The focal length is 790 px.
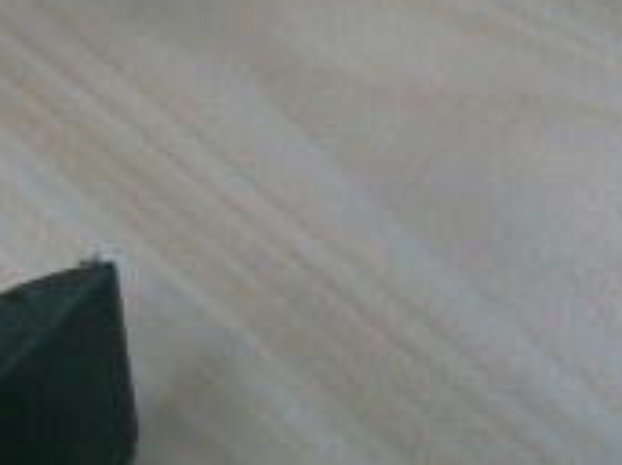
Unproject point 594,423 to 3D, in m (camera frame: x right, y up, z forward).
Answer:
(0.035, -0.024, 0.093)

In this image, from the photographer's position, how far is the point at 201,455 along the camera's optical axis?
0.099 meters

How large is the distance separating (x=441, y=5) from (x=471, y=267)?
4.7 cm

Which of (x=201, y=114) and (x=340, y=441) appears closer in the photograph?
(x=340, y=441)

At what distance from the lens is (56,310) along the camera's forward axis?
0.076 m

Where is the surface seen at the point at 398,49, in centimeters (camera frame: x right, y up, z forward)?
(1.4, 2.9, 12.4)

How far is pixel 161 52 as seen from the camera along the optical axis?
130 millimetres

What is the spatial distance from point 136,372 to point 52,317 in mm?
32

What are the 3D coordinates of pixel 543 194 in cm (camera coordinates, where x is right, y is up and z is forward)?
(3.3, 0.5, 10.8)

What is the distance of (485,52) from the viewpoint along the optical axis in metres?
0.121

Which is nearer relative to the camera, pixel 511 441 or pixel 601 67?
pixel 511 441

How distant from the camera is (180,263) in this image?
0.112 meters

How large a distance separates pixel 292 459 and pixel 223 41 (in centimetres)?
6.7

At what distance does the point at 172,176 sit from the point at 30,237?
0.021m

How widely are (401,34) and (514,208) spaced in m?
0.036

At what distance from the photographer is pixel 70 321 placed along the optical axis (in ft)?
0.253

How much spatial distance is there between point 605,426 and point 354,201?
46mm

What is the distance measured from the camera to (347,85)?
122 mm

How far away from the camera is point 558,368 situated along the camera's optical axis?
0.097m

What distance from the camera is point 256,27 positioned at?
13.0 centimetres
